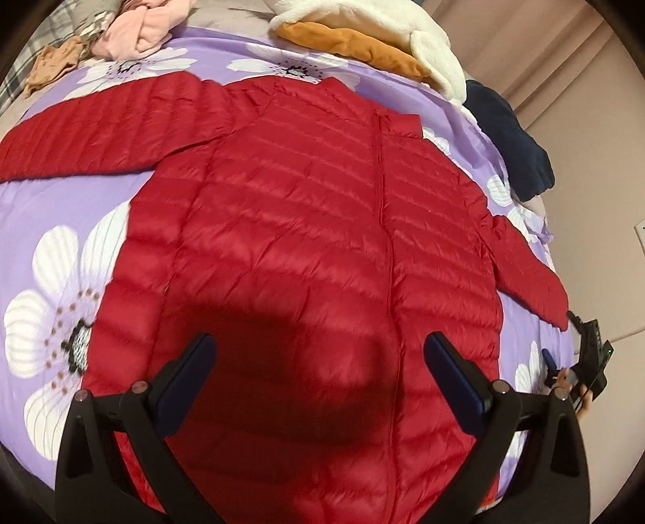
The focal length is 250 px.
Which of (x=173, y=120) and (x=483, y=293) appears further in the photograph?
(x=483, y=293)

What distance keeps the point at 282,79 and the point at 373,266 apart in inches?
11.10

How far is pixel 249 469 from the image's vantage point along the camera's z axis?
0.11 m

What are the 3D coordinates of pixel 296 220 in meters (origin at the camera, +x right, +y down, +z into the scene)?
(-0.022, -0.038, 0.191)

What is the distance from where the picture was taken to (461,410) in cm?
6.8

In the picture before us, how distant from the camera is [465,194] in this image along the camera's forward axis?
1.113ft

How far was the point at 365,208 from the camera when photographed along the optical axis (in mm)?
233

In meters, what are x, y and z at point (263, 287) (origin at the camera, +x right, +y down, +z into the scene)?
(-0.039, 0.012, 0.160)

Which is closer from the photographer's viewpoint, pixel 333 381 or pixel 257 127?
pixel 333 381

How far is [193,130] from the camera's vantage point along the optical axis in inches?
7.38

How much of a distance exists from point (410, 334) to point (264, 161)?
0.20 meters

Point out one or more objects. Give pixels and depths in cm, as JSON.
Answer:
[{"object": "dark navy garment", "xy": [508, 137], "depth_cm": 40.8}, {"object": "red quilted puffer jacket", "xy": [306, 250], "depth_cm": 18.3}]

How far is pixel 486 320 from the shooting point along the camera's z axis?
236 mm

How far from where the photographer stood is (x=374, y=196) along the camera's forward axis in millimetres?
251

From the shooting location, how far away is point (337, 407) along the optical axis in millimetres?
139

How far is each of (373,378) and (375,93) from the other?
46.0cm

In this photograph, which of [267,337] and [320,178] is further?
[320,178]

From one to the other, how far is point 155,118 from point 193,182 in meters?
0.11
